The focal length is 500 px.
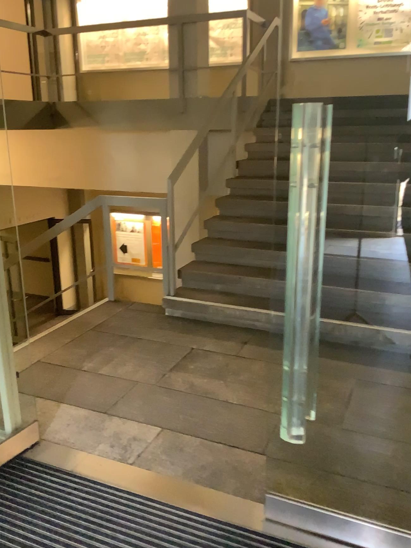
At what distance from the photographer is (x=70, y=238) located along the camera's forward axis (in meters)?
4.41

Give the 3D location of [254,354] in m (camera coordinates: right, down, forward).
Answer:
(0.33, 0.54, 3.40)

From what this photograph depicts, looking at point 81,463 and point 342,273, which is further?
point 342,273

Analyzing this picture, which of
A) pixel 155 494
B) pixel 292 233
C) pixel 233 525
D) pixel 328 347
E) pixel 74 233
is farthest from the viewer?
pixel 74 233

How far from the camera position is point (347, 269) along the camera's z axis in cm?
390

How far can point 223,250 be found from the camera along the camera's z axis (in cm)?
443

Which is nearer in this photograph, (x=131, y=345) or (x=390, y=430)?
(x=390, y=430)

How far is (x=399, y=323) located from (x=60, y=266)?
112 inches

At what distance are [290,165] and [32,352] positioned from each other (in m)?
2.30

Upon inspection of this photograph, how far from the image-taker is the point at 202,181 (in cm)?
475

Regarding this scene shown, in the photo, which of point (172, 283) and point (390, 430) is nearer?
point (390, 430)

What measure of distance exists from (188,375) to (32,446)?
1028 millimetres

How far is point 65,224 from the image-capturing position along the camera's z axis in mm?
4367

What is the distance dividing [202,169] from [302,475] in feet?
10.5

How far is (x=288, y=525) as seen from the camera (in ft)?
6.31

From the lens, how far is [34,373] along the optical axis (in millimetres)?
3160

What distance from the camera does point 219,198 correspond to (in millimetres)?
4950

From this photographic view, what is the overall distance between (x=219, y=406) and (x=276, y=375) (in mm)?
534

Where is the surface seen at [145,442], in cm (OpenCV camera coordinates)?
(-29, 81, 245)

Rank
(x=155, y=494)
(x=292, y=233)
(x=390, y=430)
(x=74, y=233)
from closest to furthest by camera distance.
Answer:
(x=292, y=233), (x=155, y=494), (x=390, y=430), (x=74, y=233)

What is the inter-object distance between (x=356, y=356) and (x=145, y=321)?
5.35ft

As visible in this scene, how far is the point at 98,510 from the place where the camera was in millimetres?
2016

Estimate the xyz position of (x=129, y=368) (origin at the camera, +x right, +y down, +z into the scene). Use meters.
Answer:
(-0.48, 0.60, 3.20)
